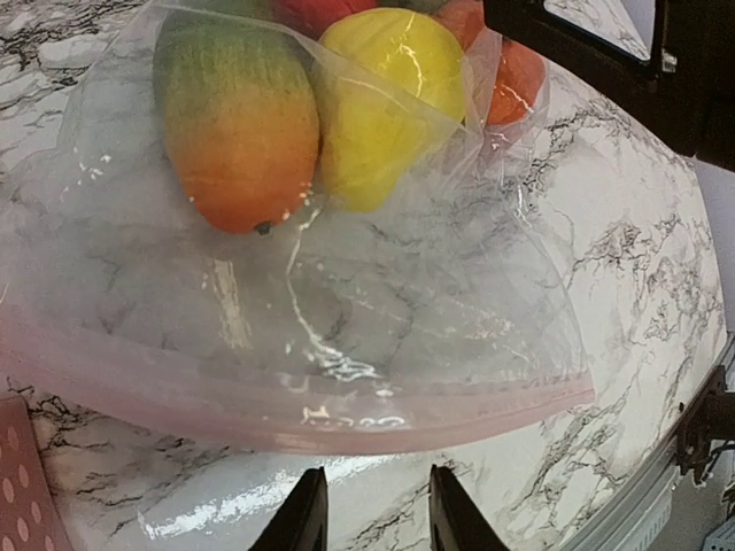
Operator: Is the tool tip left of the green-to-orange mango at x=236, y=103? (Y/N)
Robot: N
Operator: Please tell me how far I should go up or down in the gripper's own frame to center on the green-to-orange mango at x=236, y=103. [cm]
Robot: up: 9.4
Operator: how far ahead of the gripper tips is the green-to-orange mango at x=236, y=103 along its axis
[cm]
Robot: 6.0
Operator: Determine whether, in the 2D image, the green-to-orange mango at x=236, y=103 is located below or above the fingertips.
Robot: above
